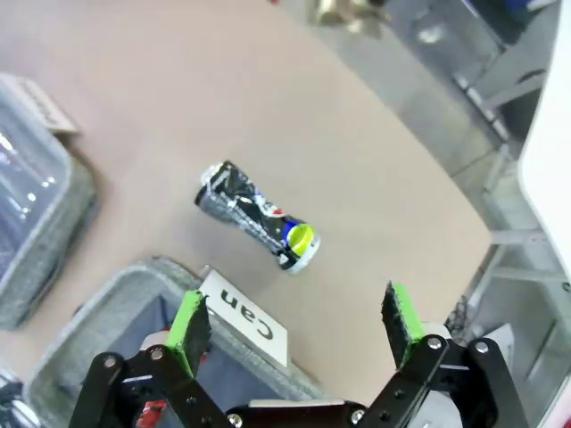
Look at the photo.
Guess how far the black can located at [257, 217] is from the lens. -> Depth: 0.313m.
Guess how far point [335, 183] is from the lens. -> Depth: 0.386m.
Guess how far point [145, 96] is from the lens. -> Depth: 0.339m.
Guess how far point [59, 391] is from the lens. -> Depth: 0.274m.
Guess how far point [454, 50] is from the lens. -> Depth: 1.510m.
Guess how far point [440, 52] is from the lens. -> Depth: 1.503m.
